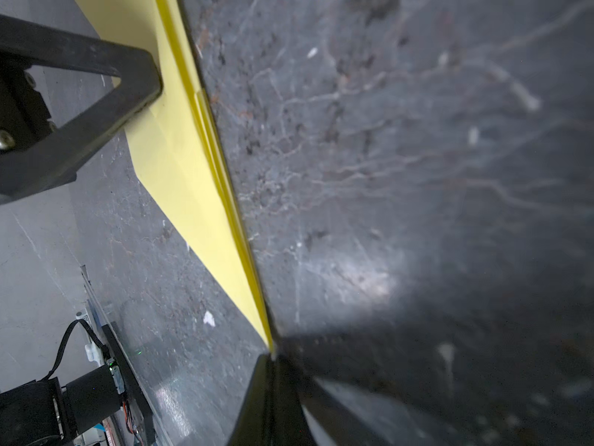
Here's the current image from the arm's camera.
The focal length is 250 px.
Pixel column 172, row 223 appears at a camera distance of 0.14 m.
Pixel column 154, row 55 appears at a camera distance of 0.11 m.
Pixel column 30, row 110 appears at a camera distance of 0.10 m.
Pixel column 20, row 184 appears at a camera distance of 0.09 m.
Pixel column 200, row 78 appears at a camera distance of 0.09 m.
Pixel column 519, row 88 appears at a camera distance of 0.04 m.
